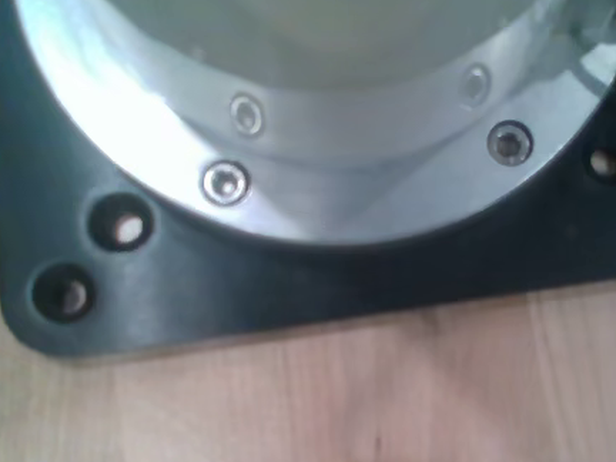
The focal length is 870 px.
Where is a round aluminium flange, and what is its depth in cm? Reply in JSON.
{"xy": [354, 140], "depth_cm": 11.7}
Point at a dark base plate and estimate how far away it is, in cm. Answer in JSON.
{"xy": [384, 288], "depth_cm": 16.1}
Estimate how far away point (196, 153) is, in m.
0.141
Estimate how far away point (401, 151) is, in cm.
12.6
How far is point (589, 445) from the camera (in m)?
0.177
